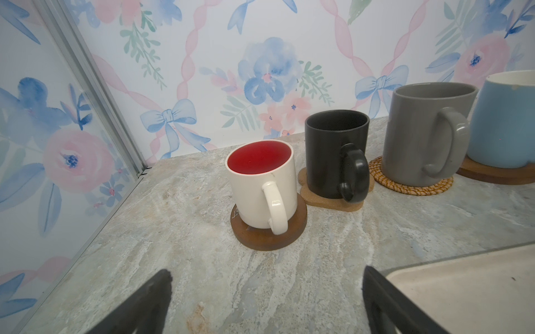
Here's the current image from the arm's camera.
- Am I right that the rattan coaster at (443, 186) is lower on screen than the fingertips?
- No.
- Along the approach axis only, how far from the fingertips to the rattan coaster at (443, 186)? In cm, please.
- 15.9 cm forward.
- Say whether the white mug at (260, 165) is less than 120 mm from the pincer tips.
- no
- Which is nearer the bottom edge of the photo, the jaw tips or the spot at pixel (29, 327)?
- The spot at pixel (29, 327).
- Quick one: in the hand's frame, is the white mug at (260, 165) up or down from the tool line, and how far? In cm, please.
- 2.6 cm down.
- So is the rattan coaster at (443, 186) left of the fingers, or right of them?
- Right!
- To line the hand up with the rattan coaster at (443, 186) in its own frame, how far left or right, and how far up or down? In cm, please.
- 25.3 cm right and 4.6 cm down.
